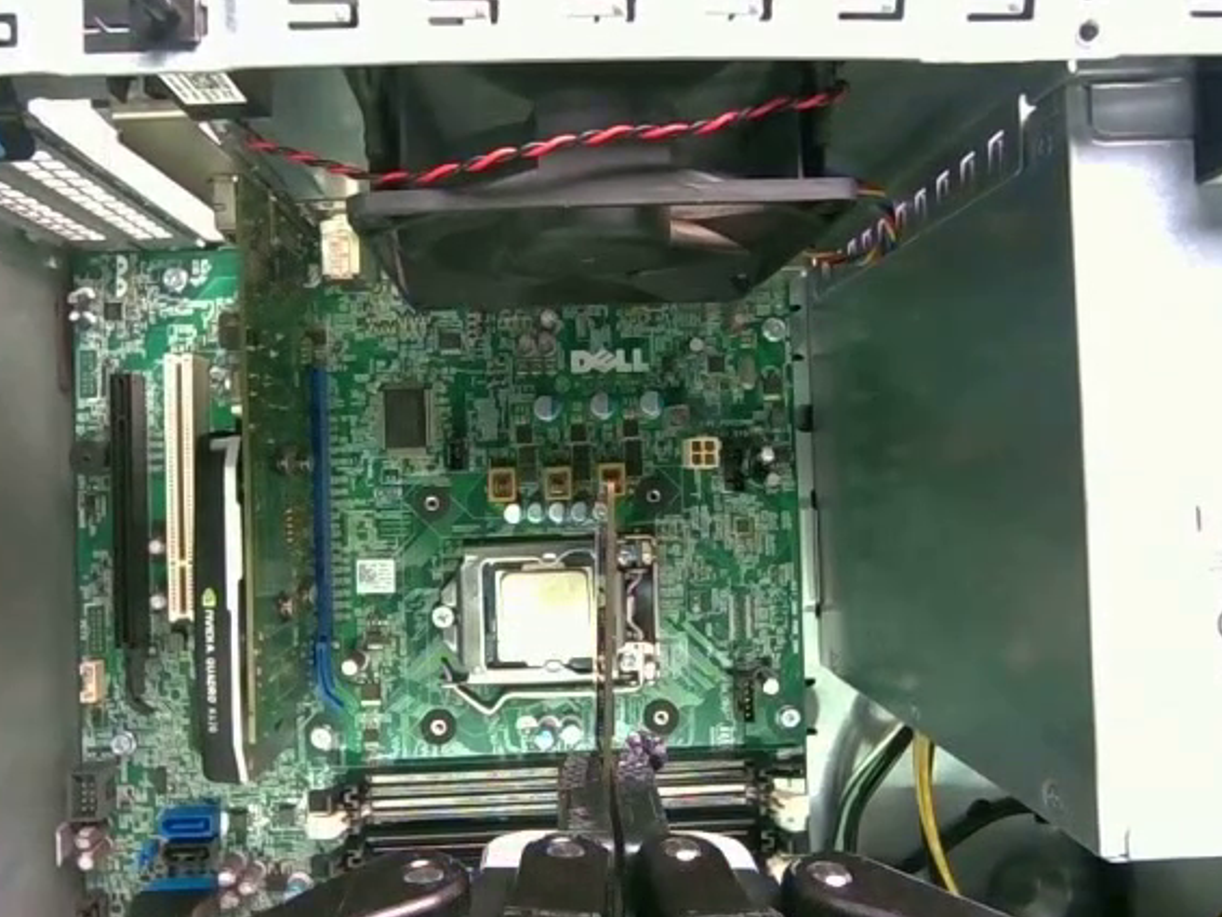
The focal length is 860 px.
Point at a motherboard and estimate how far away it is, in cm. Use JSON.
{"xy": [351, 496], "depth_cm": 29.0}
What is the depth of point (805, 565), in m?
0.300
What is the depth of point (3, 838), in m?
0.247
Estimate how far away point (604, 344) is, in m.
0.294
